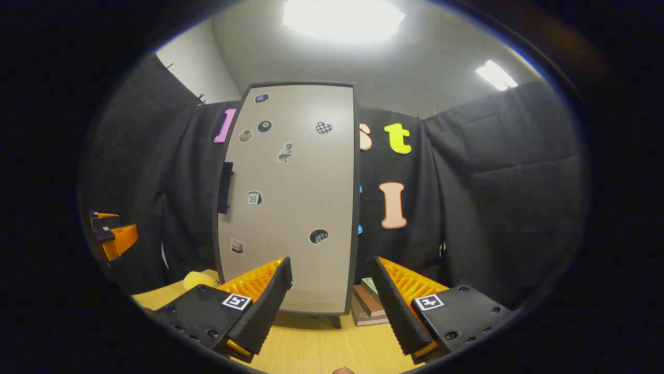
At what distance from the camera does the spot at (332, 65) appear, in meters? 1.555
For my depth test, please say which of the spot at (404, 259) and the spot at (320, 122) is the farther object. spot at (404, 259)
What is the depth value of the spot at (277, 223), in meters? 0.379
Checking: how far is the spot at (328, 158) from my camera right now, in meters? 0.401
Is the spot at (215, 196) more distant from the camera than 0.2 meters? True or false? true
